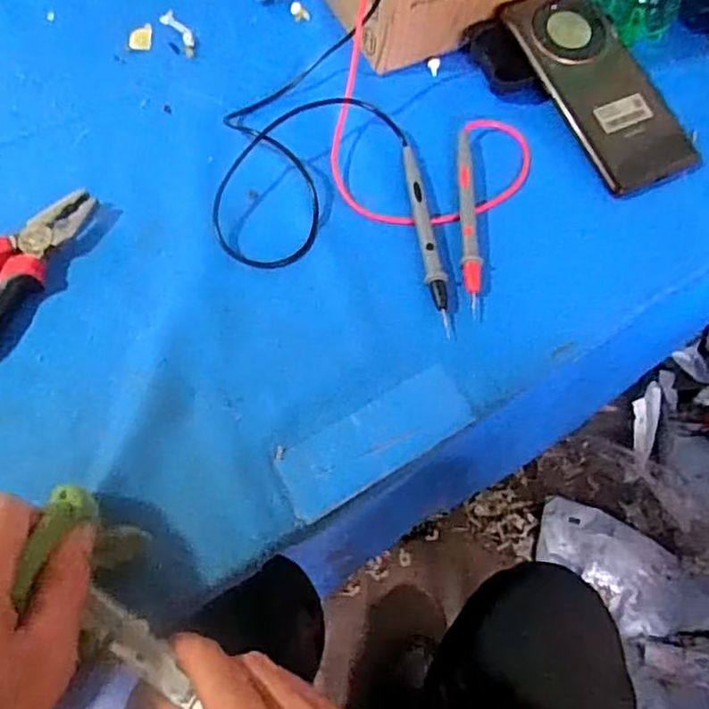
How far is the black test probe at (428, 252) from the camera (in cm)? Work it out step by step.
Edges: (402, 148), (449, 334)
Real span: about 12.6 cm
Apparent span = sqrt((449 - 402)^2 + (334 - 148)^2) = 192 px
Focal length: about 650 px
Depth = focal length * real span / apparent span = 650 * 12.6 / 192 = 42.7 cm
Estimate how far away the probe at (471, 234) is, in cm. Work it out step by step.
Edges: (465, 129), (475, 316)
Real span: about 12.5 cm
Apparent span = sqrt((475 - 465)^2 + (316 - 129)^2) = 187 px
Depth = focal length * real span / apparent span = 650 * 12.5 / 187 = 43.4 cm
